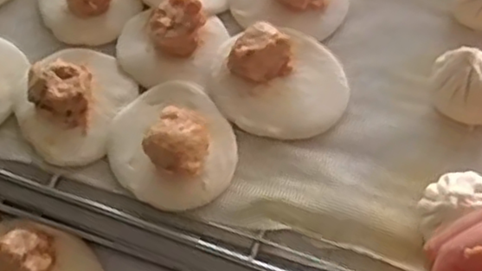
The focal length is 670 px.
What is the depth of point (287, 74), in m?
0.47
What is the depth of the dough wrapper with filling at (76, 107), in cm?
47.4
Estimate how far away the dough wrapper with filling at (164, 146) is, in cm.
46.1
